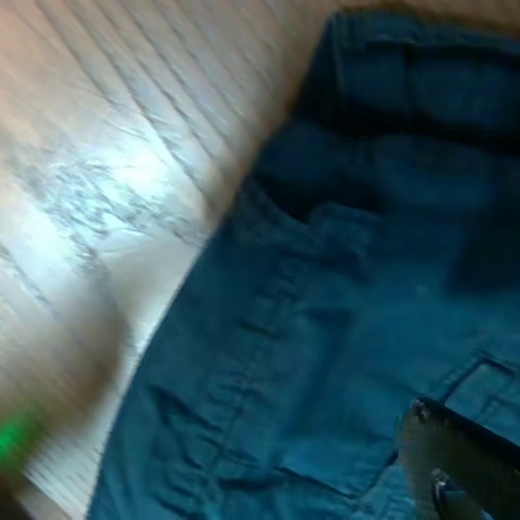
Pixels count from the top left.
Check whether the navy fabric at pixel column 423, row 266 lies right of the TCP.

yes

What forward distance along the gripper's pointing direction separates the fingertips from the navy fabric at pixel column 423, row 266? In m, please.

0.064 metres

